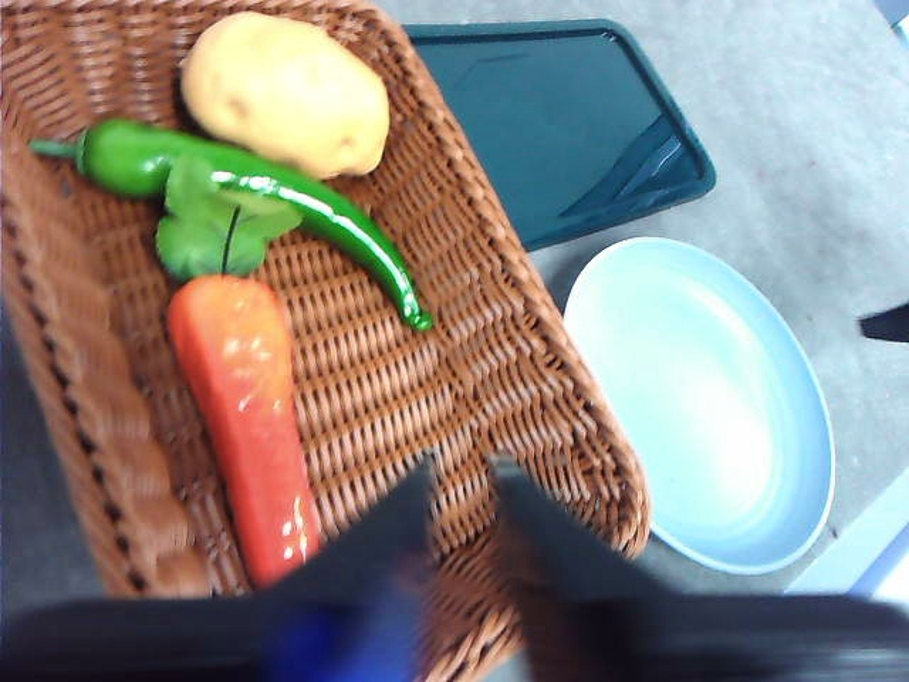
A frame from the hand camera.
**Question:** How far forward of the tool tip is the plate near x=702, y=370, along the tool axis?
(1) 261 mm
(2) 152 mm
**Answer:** (1) 261 mm

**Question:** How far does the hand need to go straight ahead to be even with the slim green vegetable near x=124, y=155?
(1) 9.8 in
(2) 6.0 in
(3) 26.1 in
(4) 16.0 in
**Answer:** (2) 6.0 in

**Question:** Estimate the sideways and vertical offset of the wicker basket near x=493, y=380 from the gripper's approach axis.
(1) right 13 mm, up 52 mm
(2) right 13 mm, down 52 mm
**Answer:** (2) right 13 mm, down 52 mm

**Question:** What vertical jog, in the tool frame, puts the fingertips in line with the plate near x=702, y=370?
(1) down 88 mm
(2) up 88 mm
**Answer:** (1) down 88 mm

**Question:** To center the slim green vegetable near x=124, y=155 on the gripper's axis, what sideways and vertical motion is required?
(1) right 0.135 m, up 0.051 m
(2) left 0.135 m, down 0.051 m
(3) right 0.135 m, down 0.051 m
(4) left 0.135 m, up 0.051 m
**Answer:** (4) left 0.135 m, up 0.051 m

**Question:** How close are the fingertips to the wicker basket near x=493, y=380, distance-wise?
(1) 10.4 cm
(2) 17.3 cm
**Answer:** (2) 17.3 cm

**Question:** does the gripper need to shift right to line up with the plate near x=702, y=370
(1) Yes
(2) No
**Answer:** (1) Yes

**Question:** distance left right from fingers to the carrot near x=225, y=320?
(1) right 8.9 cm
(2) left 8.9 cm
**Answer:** (2) left 8.9 cm

